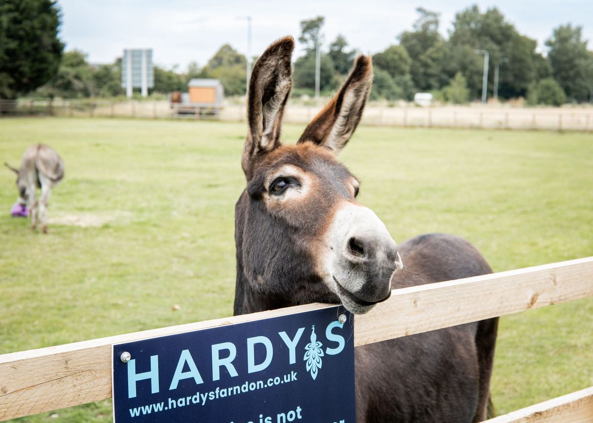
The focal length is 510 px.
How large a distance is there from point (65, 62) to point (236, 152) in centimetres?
5266

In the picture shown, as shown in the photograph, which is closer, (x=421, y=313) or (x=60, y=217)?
(x=421, y=313)

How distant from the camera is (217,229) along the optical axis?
9.60 meters

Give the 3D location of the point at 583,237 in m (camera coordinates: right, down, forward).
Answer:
(5.26, 0.48, 9.41)

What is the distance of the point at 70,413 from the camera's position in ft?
13.5

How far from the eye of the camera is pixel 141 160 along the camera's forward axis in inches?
719

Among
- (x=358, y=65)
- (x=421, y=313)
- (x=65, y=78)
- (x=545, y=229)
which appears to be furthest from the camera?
(x=65, y=78)

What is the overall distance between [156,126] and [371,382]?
33.8m

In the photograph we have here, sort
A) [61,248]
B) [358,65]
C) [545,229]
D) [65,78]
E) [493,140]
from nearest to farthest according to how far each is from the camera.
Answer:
[358,65] → [61,248] → [545,229] → [493,140] → [65,78]

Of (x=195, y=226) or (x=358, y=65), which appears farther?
(x=195, y=226)

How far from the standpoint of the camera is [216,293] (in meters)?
6.61

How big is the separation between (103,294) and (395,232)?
5.05 meters

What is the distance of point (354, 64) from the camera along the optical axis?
2527 millimetres

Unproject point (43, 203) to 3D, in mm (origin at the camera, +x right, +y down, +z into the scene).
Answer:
(-4645, -154, 9438)

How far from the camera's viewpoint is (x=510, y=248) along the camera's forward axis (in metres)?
8.61

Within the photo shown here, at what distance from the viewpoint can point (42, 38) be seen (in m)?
45.5

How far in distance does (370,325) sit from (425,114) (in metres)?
43.9

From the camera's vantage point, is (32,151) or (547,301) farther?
(32,151)

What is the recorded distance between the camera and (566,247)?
8.70 meters

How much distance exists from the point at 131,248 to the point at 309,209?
22.8ft

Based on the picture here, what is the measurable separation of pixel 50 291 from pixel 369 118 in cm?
3725

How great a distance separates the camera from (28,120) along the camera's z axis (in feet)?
121

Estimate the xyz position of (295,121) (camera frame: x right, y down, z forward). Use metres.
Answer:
(-0.06, -6.78, 38.69)
